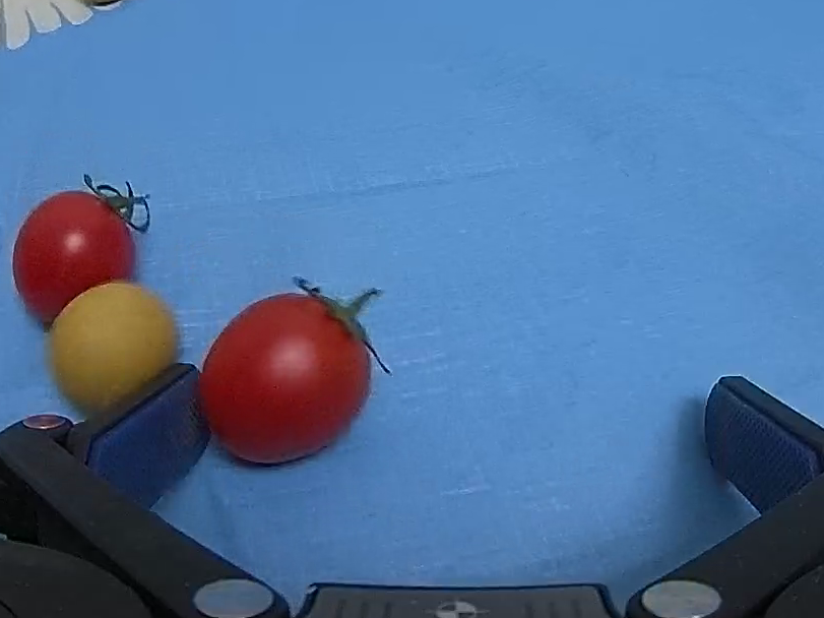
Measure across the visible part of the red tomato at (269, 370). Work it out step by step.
Actual size ≈ 3.2 cm
Edges: (204, 362), (371, 384)
Size in pixels = sqrt((371 - 204)^2 + (384 - 362)^2) = 168 px
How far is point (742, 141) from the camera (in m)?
0.230
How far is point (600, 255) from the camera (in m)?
0.188
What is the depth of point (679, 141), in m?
0.227
